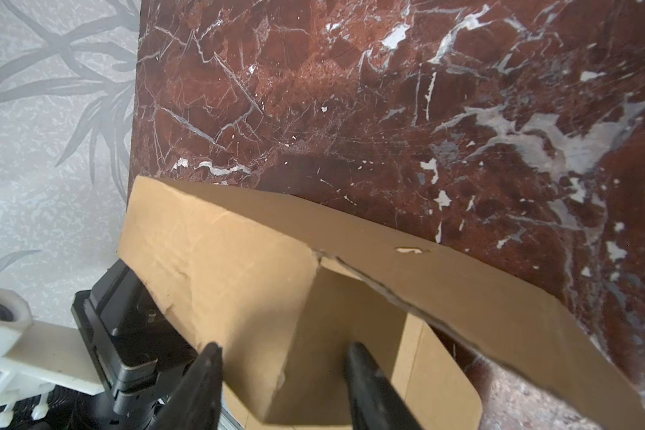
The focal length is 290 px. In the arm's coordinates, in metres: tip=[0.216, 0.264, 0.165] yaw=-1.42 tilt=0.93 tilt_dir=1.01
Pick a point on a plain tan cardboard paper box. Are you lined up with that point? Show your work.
Plain tan cardboard paper box: pixel (252, 265)
Going straight down, the gripper lands at: (276, 355)
Offset right in the image ≈ -0.011 m
Offset up in the image ≈ 0.025 m
Image right, in the arm's axes = (cos(yaw), sin(yaw)) = (cos(-1.42), sin(-1.42)) = (0.150, -0.989)
Image up, in the arm's axes = (-sin(yaw), cos(yaw)) = (0.989, 0.150)
Move = offset right × image right + offset up × image up = -0.011 × (0.150, -0.989) + 0.025 × (0.989, 0.150) = (0.023, 0.015) m
Goal = tip + move = (0.216, 0.264) + (0.023, 0.015) = (0.239, 0.279) m
Distance to move = √(0.023² + 0.015²) = 0.027 m
Lined up (within 0.02 m)? 0.027 ≥ 0.02, so no
